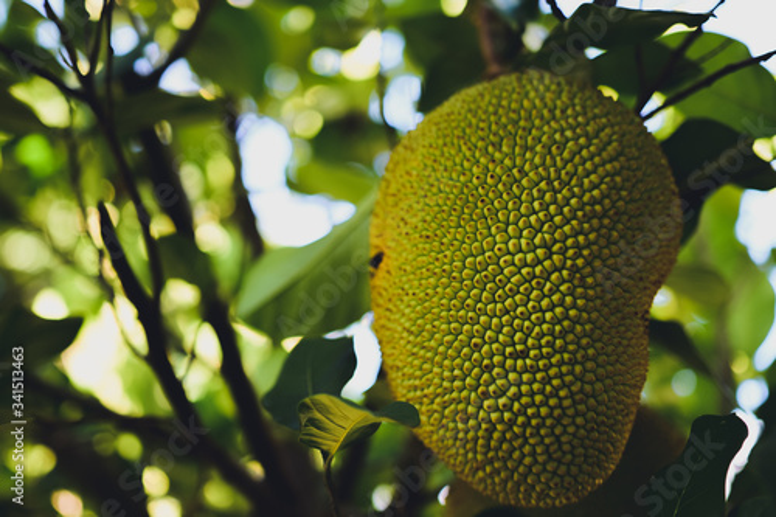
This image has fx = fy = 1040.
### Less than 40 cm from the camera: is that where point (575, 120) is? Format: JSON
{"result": false}

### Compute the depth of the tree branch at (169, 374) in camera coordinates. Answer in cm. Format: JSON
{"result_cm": 98.8}

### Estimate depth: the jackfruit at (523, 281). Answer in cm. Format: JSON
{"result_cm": 82.7}

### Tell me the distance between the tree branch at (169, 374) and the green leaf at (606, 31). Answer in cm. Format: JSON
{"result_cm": 50.4}

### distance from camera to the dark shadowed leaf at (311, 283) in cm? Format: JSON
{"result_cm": 107.0}

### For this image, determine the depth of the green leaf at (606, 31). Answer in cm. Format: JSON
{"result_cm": 87.3}

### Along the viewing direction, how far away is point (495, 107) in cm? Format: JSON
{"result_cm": 89.2}

